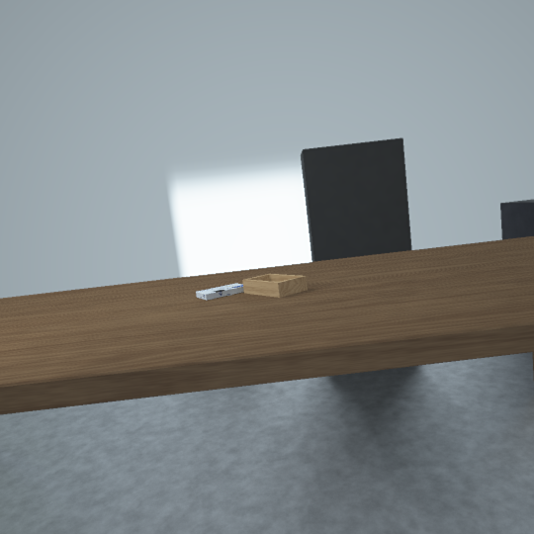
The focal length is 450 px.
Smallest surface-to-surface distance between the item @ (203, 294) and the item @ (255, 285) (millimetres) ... 6
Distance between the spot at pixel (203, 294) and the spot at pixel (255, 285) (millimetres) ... 90
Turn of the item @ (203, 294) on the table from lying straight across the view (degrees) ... 30
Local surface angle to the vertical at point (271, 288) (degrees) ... 1
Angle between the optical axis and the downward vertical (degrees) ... 83
